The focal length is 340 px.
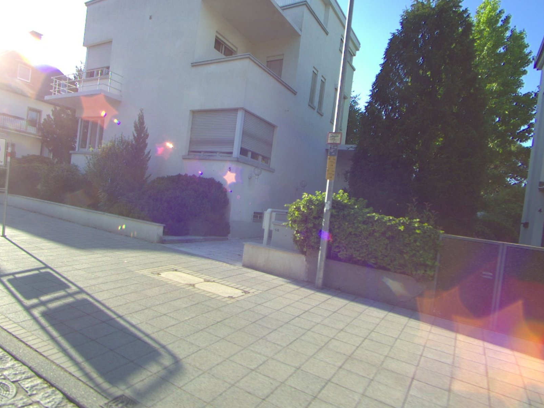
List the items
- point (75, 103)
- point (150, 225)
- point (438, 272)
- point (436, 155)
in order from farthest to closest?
point (75, 103) → point (436, 155) → point (150, 225) → point (438, 272)

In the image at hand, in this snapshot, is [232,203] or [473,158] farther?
[232,203]

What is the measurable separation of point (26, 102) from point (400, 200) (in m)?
30.9

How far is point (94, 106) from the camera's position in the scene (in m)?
15.4

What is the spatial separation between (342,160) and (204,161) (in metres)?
10.2

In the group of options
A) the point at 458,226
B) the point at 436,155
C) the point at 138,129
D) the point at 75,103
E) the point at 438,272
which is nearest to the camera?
the point at 438,272

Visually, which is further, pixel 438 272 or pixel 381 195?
pixel 381 195

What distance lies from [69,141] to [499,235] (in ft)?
90.6

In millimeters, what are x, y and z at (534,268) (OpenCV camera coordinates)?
(3595, 848, 4700)

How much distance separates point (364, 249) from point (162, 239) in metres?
5.32

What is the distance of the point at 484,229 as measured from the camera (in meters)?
20.2

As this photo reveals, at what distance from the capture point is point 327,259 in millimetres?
6155

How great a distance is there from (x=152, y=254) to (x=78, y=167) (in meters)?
10.6

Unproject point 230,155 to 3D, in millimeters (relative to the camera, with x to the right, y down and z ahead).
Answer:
(-1419, -1577, 11399)

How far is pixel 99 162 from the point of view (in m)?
12.0

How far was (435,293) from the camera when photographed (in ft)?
17.3

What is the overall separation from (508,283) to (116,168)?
11.6m

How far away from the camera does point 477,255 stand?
5.02 metres

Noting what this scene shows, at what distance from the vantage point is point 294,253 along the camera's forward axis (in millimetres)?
6691

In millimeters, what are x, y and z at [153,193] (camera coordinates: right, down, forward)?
(-3593, -308, 10035)

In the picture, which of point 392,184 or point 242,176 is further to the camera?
point 242,176

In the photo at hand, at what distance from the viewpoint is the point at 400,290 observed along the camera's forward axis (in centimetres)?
553

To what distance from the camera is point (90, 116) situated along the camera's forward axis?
15493 mm
